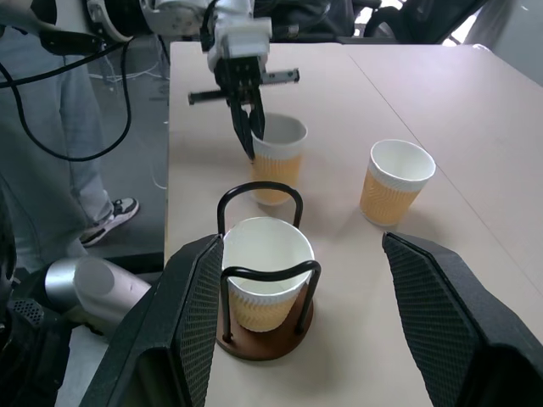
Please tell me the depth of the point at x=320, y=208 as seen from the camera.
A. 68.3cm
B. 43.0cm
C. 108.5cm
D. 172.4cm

B

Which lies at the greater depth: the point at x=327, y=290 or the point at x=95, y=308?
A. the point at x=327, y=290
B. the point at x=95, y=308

B

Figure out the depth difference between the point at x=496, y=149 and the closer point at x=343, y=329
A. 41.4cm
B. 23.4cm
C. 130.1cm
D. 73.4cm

B

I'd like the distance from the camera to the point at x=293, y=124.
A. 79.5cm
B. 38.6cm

B

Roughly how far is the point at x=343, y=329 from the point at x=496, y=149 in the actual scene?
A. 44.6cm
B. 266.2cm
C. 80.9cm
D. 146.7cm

A

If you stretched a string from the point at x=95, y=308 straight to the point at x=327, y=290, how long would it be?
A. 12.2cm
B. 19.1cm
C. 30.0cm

C

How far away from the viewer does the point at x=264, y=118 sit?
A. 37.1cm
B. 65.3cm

A

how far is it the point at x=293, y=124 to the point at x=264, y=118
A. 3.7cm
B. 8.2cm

A

